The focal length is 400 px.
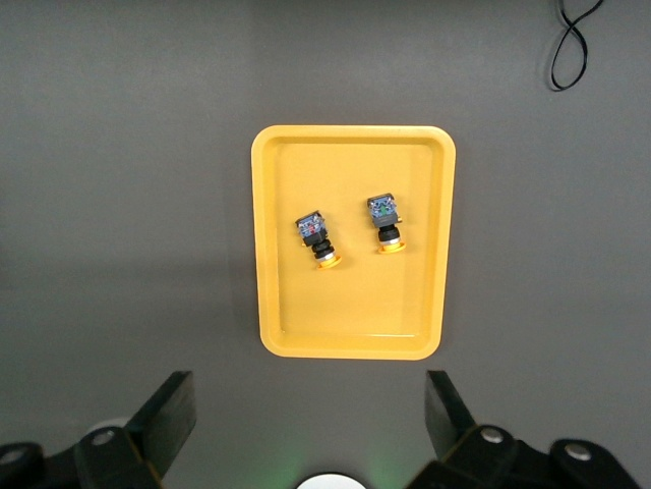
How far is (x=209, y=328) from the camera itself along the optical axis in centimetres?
61.9

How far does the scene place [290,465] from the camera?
68.1cm

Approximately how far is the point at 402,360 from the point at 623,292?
0.336 meters

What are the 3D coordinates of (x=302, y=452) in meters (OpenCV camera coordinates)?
(-0.044, 0.355, 0.672)

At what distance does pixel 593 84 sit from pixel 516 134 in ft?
0.359

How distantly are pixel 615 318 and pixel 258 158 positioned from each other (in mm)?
567

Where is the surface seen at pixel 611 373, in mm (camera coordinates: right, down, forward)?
(439, 197, 603)

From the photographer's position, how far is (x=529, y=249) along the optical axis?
1.832ft

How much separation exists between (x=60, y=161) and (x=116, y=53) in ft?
0.572

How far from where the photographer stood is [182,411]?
0.458 ft

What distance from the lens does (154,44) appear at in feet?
1.681

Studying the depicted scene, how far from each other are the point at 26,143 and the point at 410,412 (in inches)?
27.82

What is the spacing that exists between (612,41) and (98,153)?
0.694 metres

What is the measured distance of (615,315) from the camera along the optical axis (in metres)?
0.578

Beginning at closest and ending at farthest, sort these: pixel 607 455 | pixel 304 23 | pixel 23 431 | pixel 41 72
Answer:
pixel 607 455 → pixel 304 23 → pixel 41 72 → pixel 23 431

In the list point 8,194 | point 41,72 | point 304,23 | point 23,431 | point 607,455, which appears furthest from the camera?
point 23,431

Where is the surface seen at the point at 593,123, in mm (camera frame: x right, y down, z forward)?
(347, -160, 510)

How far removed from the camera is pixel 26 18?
20.18 inches

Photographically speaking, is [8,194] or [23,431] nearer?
[8,194]

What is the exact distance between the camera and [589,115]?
0.508 m

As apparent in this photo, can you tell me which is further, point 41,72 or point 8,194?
point 8,194

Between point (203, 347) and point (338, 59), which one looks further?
point (203, 347)

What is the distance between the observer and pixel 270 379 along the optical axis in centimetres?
63.8
